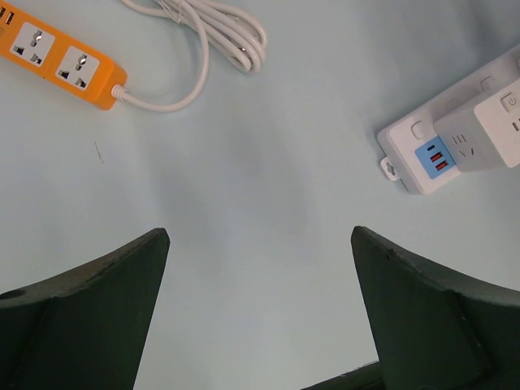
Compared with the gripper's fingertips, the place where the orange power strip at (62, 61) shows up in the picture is higher.
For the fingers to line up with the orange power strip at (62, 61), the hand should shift 190 mm to the left.
